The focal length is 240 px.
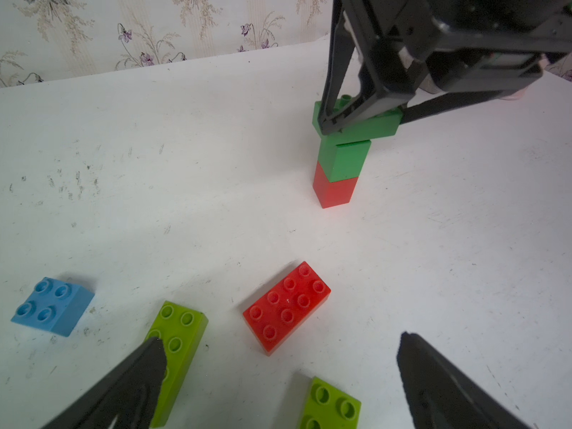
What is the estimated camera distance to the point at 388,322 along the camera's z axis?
196mm

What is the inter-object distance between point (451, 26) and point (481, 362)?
0.21 meters

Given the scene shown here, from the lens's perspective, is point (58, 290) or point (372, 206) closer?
point (58, 290)

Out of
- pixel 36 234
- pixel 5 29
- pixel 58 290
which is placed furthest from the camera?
pixel 5 29

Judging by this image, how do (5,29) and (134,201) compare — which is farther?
(5,29)

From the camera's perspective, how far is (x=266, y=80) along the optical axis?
40.7 centimetres

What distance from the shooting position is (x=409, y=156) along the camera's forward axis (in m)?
0.31

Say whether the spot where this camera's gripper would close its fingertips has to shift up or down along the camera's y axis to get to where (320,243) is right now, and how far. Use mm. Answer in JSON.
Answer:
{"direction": "up", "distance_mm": 23}

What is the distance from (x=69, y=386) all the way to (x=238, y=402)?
0.12 metres

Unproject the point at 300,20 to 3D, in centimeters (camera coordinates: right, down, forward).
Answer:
(3.0, -38.2, 50.1)

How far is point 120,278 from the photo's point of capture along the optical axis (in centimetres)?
20.6

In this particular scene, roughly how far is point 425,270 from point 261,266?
152 mm

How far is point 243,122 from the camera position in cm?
33.9

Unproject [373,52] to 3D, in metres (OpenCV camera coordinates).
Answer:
(0.042, -0.074, 0.117)

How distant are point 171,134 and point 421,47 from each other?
305mm

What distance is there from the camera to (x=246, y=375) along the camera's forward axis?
17.1cm

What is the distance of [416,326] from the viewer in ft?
0.64

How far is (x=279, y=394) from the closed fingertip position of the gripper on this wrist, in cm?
9.7

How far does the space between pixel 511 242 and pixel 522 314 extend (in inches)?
2.82

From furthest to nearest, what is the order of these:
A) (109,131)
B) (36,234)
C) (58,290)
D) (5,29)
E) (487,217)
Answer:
(5,29)
(109,131)
(487,217)
(36,234)
(58,290)

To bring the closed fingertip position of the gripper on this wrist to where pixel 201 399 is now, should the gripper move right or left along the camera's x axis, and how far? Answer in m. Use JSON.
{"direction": "left", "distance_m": 0.057}

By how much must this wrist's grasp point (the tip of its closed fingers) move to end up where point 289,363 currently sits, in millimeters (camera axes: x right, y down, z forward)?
(3, 52, 81)

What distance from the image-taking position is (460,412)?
66 millimetres

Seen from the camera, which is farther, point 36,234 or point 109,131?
point 109,131

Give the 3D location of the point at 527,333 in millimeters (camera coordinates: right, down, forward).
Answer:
(196, 90, 197)

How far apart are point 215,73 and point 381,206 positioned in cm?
34.7

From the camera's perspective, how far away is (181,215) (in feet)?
0.81
